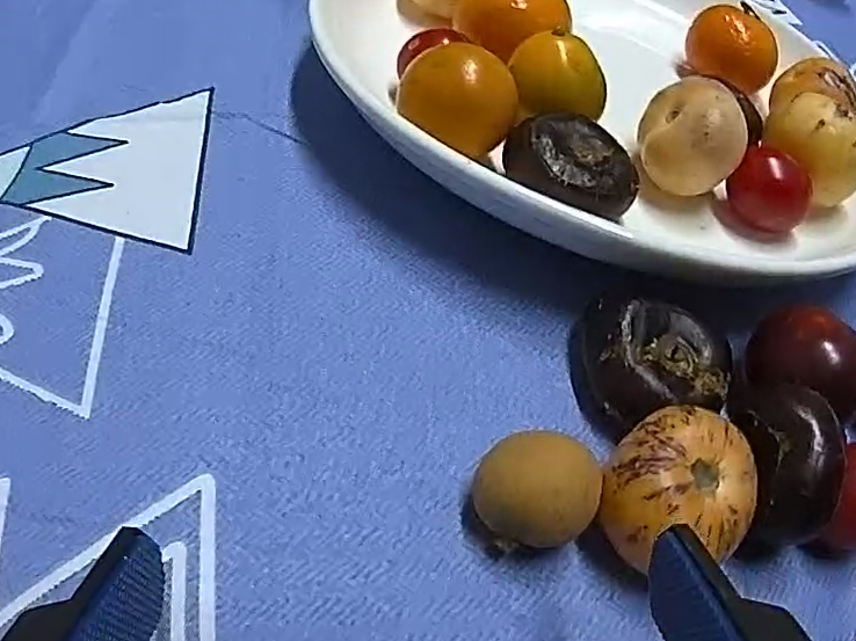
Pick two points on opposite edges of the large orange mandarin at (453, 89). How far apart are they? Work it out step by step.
Physical size: about 3.7 cm
Edges: (410, 63), (513, 126)
Size in the image = sqrt((513 - 410)^2 + (126 - 63)^2) = 121 px
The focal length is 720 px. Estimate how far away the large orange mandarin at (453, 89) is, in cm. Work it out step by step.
Distance from the camera = focal length * physical size / size in the image = 720 * 3.7 / 121 = 22.0 cm
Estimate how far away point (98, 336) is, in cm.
18.7
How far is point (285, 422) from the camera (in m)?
0.178
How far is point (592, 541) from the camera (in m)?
0.167
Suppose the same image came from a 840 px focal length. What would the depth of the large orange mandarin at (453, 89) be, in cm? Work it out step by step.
Distance from the camera = focal length * physical size / size in the image = 840 * 3.7 / 121 = 25.7 cm
